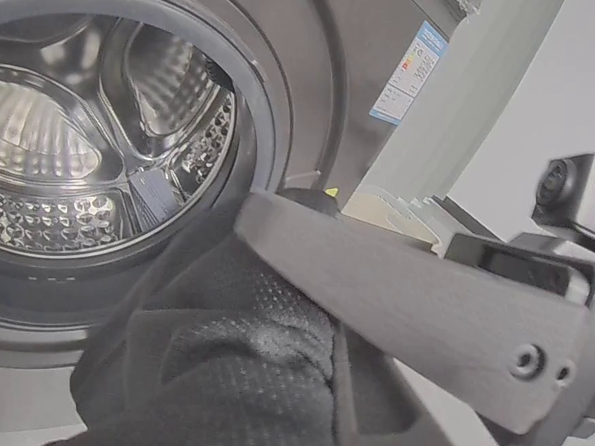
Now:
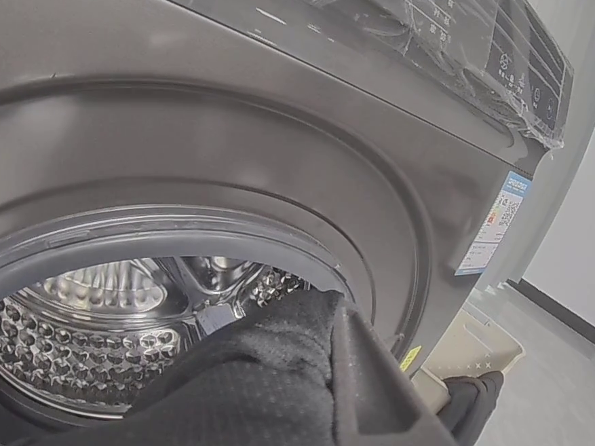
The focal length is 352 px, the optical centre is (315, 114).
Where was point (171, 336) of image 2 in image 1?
[105, 201]
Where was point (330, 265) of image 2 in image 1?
[247, 59]
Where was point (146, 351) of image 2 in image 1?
[80, 214]
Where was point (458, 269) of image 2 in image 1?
[372, 109]
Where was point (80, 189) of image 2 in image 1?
out of view
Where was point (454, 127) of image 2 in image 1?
out of view
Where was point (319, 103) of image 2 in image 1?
out of view
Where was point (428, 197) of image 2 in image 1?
[344, 15]
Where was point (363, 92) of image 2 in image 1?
out of view
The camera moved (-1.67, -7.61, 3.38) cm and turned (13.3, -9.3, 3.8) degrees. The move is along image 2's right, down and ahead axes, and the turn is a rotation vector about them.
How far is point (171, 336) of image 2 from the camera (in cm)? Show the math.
Match in image 1: (105, 201)
Lens distortion: too large to triangulate
Depth by eye ≈ 49.6 cm
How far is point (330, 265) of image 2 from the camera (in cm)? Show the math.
Match in image 1: (247, 59)
Lens distortion: too large to triangulate
Depth by eye ≈ 21.7 cm
